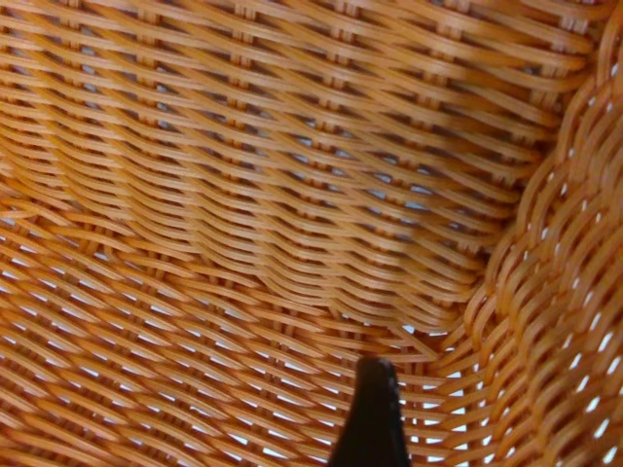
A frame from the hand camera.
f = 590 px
the point at (384, 392) depth from viewpoint - 106 millimeters
